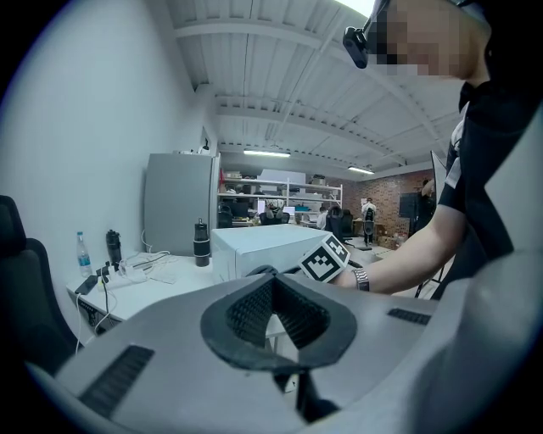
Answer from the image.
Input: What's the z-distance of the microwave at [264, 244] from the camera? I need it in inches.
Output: Maybe 14.2 inches.
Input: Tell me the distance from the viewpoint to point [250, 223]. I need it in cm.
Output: 294.9 centimeters from the camera.
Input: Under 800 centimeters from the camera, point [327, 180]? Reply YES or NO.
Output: YES.
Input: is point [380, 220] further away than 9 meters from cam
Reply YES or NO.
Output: NO.
